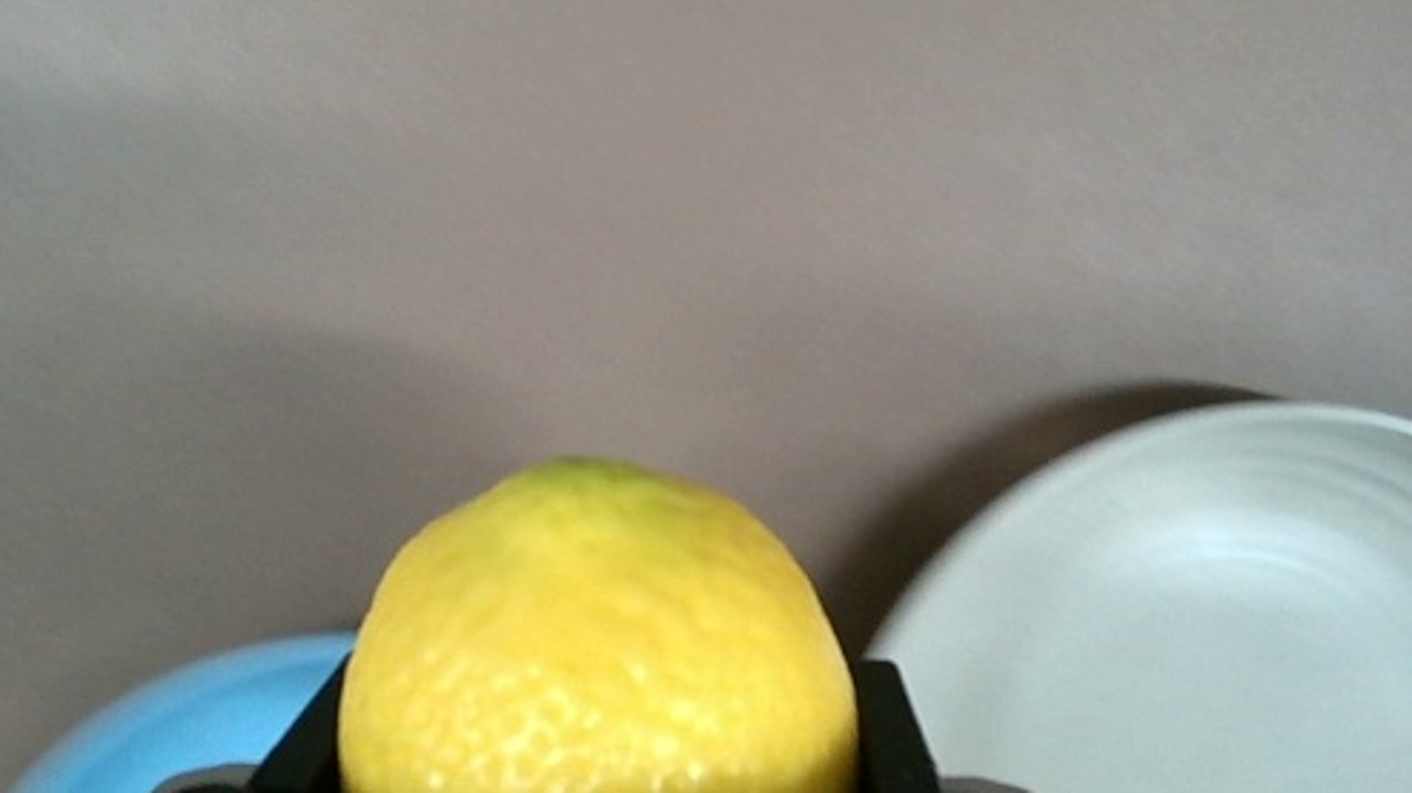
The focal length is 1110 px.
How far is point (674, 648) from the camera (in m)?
0.118
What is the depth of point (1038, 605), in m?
0.262
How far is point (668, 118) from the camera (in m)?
0.260
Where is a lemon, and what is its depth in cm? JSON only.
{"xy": [602, 737], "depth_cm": 11.3}
